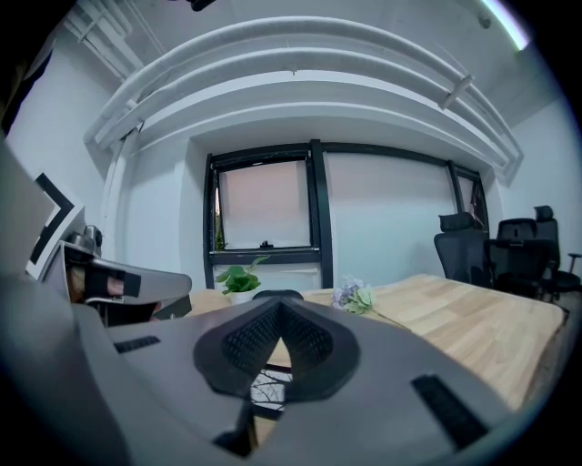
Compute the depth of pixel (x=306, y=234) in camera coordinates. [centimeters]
113.9 centimeters
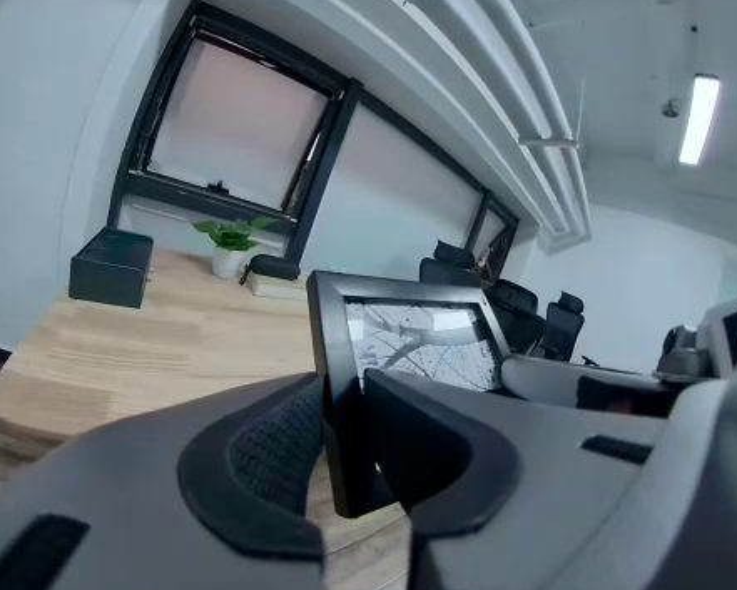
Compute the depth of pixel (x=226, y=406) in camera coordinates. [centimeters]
7.4 centimeters
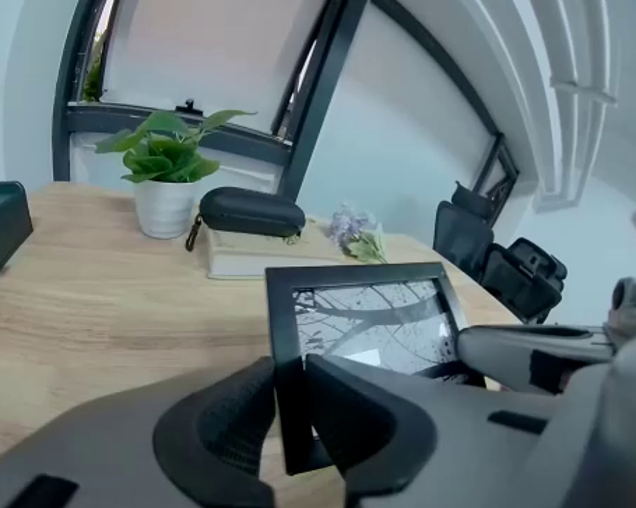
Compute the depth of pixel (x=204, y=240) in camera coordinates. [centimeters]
31.8 centimeters
